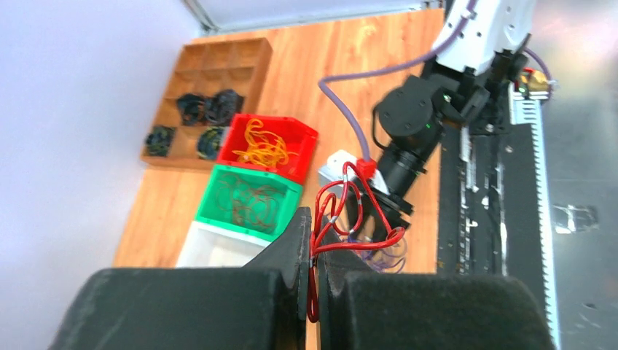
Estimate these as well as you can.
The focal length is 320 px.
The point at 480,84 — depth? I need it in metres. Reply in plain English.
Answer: The camera sees the point at 480,84 at a depth of 0.379 metres.
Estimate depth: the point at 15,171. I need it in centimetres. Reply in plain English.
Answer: Relative to the camera, the point at 15,171 sits at a depth of 55.0 centimetres.
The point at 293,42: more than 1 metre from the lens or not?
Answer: no
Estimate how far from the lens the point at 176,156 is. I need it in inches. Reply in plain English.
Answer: The z-distance from the camera to the point at 176,156 is 29.4 inches.
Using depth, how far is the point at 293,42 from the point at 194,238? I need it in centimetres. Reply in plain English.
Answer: distance from the point at 293,42 to the point at 194,238 is roughly 54.1 centimetres
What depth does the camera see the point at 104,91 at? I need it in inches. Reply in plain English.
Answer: From the lens, the point at 104,91 is about 27.3 inches away.
